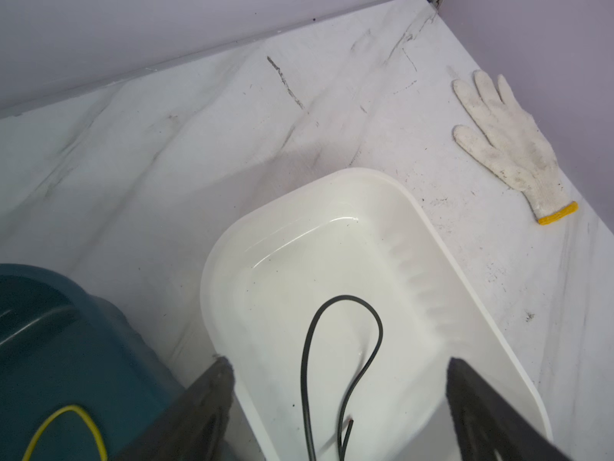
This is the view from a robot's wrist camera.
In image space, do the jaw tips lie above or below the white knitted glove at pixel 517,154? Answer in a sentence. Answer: The jaw tips appear below the white knitted glove at pixel 517,154 in the image.
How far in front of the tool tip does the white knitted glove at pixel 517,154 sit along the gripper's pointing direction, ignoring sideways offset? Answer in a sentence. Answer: The remaining forward travel before the fingers are even with the white knitted glove at pixel 517,154 is 10.8 in.
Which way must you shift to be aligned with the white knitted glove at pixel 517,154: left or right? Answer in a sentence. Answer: To center on the white knitted glove at pixel 517,154, the arm must translate right.
